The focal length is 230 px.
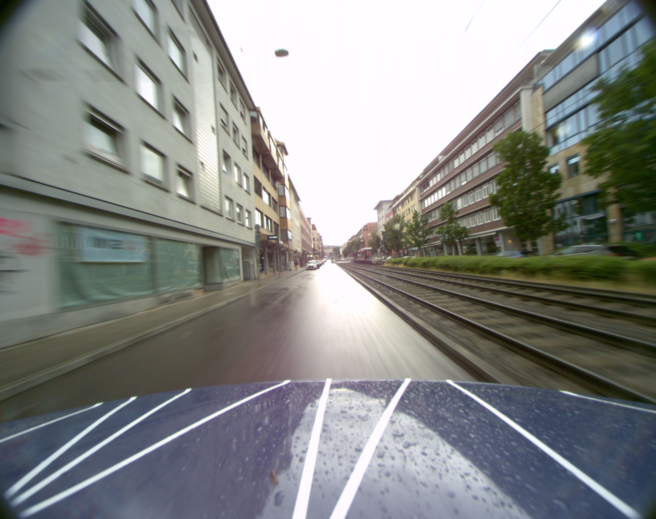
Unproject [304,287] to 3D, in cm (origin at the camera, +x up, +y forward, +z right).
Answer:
(-173, 1449, -144)

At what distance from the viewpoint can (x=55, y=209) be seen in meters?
5.37

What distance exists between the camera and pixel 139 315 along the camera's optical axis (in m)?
7.40

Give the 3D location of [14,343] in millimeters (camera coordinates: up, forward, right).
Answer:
(-1606, 4501, -5990)

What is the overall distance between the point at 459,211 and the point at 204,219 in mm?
30476

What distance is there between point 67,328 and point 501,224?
1376 inches

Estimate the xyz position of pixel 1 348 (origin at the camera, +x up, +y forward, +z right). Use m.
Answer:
(-1.63, 4.32, -5.99)

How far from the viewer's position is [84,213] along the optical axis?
5972 millimetres

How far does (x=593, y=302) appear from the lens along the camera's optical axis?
20.8ft

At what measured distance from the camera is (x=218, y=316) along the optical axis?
295 inches

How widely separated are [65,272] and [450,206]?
113ft

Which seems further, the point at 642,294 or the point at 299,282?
the point at 299,282

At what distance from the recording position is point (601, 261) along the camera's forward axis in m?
7.87

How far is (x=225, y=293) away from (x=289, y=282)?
235 inches

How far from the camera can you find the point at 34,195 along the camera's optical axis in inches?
191

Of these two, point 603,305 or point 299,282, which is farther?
point 299,282

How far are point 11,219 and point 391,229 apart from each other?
58.3 meters

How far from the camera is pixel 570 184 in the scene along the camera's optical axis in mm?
19320

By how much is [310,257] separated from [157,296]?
62.8 metres

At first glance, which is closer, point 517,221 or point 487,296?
point 487,296

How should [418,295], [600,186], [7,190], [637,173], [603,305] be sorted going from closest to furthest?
[7,190] < [603,305] < [418,295] < [637,173] < [600,186]

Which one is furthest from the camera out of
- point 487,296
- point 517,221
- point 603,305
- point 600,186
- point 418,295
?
point 517,221

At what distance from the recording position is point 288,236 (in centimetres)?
3109
